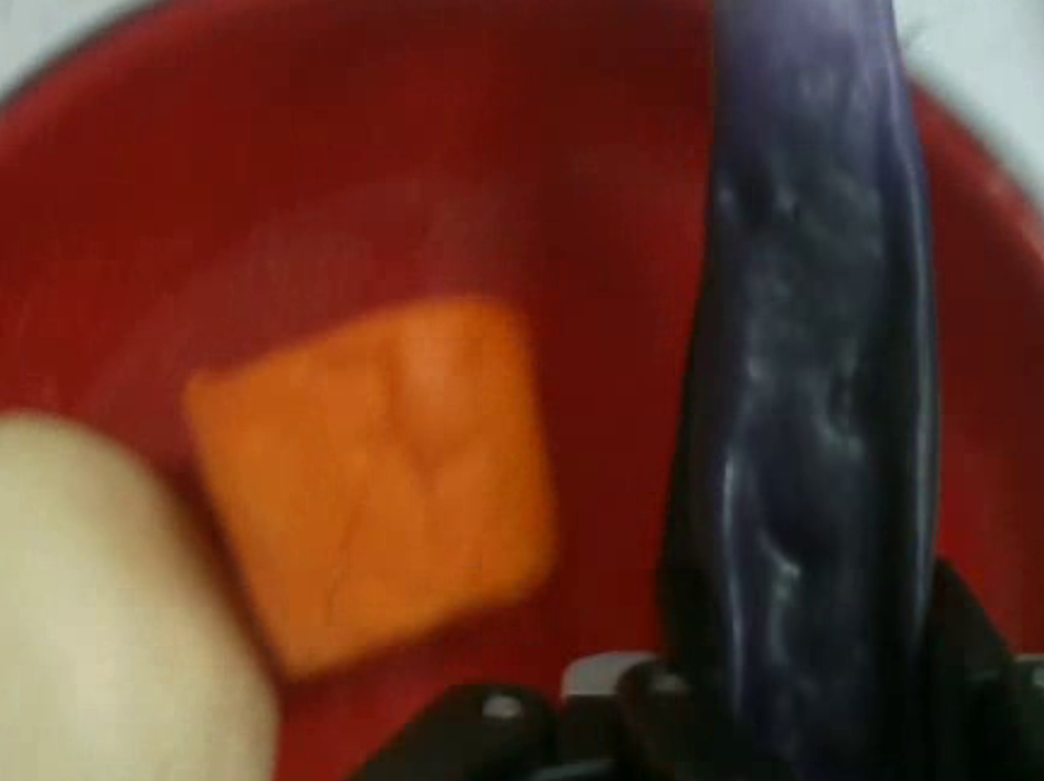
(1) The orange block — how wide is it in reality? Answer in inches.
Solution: 2.1
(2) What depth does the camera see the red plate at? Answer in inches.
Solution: 11.0
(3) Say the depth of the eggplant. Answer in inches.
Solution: 6.3
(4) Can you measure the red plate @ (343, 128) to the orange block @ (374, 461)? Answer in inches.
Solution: 3.2
